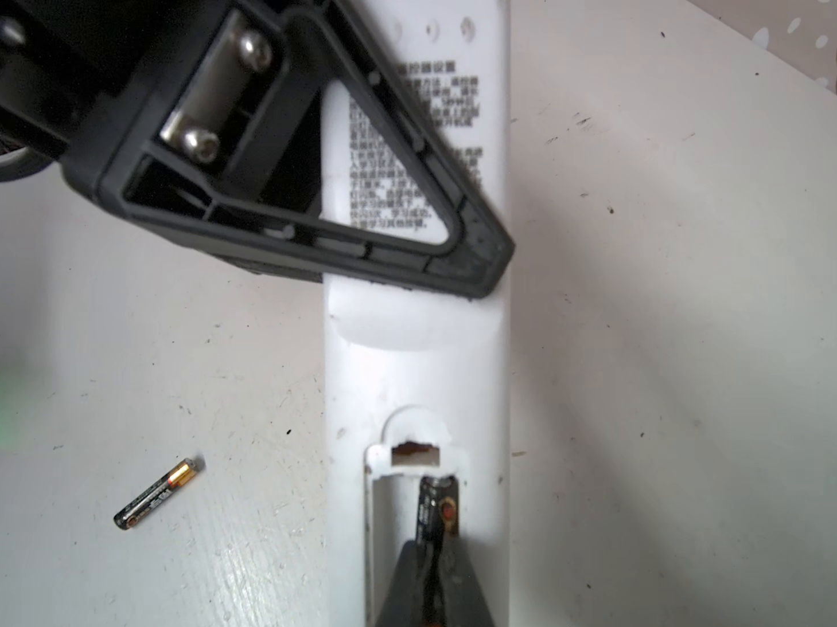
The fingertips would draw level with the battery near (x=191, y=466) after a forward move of 10.5 centimeters.
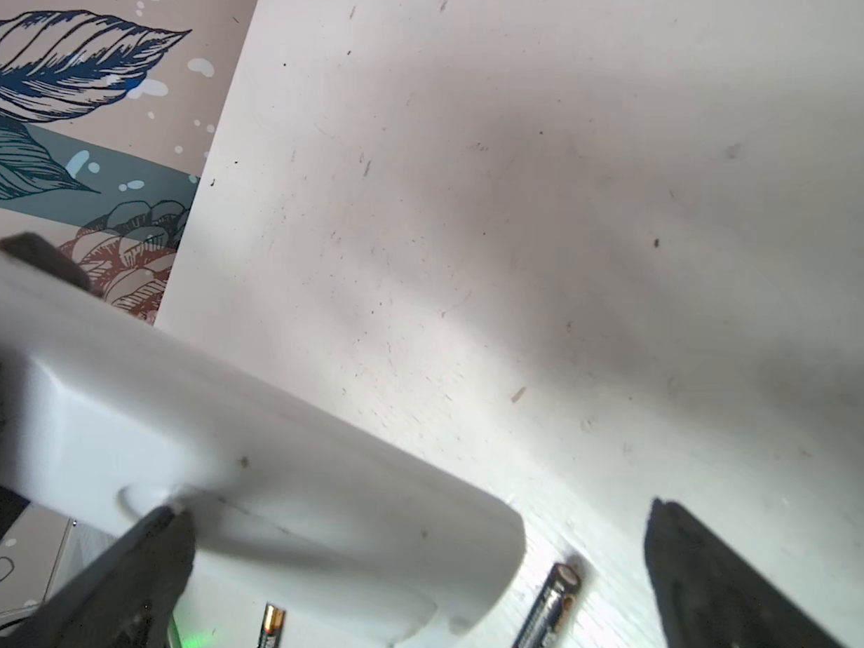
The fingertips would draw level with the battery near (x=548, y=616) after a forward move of 2.8 centimeters.
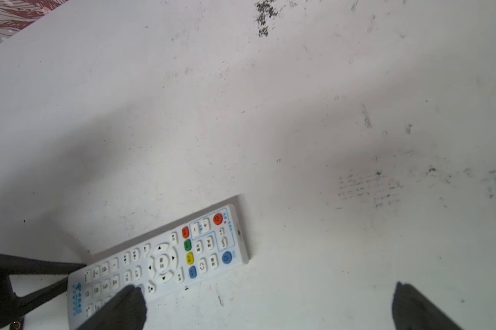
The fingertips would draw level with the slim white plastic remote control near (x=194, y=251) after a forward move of 10.4 centimeters.
